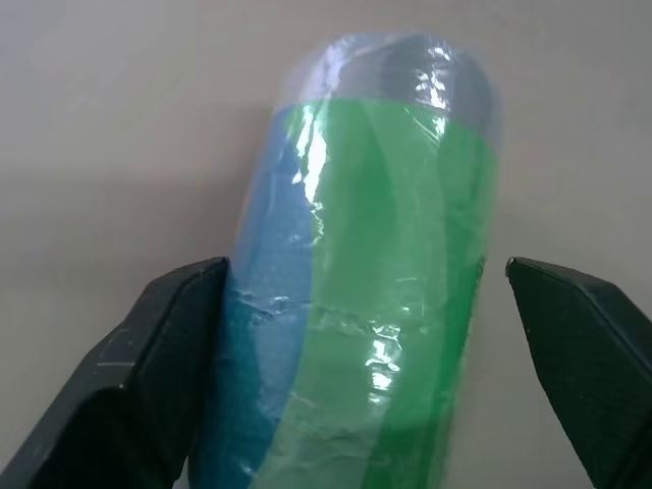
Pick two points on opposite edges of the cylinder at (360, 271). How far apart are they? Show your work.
Physical size ≈ 5.0 cm
Edge pixels: (236, 247), (474, 293)
Apparent size = √((474 - 236)² + (293 - 247)²) = 242 px
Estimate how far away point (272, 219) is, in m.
0.078
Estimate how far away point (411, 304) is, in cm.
7.0
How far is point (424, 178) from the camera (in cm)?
7.6
